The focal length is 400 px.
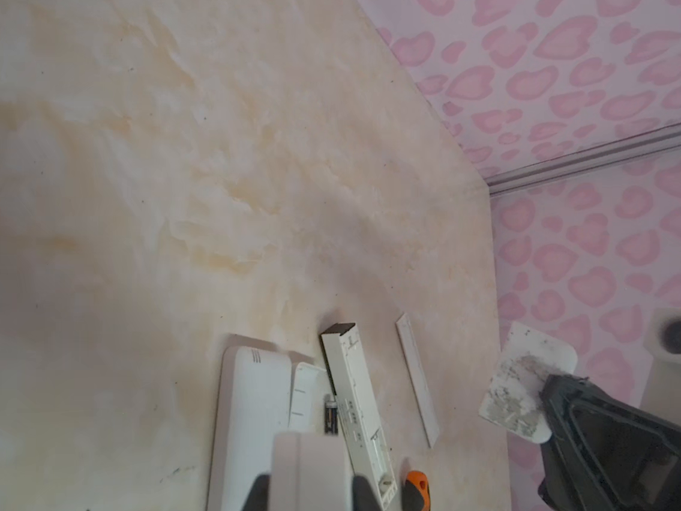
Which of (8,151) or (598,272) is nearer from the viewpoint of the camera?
(8,151)

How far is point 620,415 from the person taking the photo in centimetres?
22.1

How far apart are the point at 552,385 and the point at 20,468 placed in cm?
25.3

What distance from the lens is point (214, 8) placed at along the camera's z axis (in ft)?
0.975

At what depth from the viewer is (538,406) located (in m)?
0.224

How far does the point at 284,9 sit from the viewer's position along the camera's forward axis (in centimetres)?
36.9

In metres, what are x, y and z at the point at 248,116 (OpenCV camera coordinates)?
(-0.072, -0.099, 0.308)

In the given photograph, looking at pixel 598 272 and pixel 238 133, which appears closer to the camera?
pixel 238 133

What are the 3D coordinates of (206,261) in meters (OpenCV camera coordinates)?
(-0.088, 0.004, 0.254)

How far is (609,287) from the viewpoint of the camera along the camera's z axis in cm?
77.1

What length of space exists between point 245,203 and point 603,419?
254mm

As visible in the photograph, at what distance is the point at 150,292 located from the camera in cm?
21.9

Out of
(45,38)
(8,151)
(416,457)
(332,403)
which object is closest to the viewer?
(8,151)

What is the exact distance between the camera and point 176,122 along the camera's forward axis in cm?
25.2

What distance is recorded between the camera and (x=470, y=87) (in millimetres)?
678

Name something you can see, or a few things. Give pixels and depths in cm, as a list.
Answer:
- white plastic cover [524,387]: 22.8 cm

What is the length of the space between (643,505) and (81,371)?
11.24 inches

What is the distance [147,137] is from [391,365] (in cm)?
31.4
